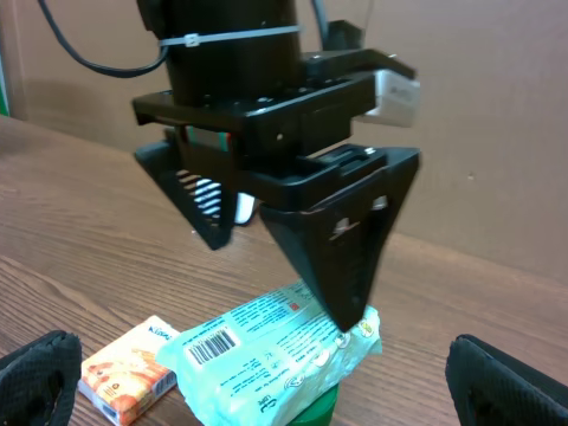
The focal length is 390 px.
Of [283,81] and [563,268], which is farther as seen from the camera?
[563,268]

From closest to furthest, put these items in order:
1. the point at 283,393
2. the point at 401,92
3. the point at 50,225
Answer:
the point at 283,393 → the point at 401,92 → the point at 50,225

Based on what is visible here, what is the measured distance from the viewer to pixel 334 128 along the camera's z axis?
0.469 feet

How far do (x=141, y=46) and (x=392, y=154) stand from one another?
2.252 ft

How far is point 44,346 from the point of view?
80 mm

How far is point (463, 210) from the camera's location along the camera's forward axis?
57.7cm

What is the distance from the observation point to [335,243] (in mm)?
144

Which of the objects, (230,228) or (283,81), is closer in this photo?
(283,81)

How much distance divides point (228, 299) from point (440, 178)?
0.364 meters

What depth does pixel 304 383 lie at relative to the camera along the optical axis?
0.186 meters

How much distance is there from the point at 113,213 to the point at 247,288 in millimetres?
243

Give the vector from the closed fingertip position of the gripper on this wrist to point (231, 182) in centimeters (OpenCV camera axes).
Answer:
(-1.5, -4.6, 4.7)

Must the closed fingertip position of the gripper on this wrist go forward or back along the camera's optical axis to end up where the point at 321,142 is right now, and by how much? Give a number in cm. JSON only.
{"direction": "forward", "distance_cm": 4.4}

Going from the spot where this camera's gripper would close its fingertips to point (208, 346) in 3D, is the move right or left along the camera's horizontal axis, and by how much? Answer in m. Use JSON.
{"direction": "left", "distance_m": 0.033}

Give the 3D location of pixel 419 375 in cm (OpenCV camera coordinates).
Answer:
(12.1, 14.6, 34.9)

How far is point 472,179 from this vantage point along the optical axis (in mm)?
559

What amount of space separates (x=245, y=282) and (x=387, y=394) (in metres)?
0.186

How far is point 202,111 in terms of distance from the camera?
0.462ft

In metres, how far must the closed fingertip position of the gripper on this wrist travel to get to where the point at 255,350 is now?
0.104

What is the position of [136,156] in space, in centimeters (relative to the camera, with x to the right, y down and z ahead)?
(-7.8, -3.0, 19.8)

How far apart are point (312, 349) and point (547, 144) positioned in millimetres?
479

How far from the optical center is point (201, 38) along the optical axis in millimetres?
135

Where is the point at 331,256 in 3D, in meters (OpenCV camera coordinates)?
(0.018, 0.016, 0.145)

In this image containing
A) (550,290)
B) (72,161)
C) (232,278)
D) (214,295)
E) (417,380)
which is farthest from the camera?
(72,161)

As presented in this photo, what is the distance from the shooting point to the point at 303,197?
124 mm

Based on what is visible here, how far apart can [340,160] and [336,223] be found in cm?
2.4

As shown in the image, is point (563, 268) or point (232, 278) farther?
point (563, 268)
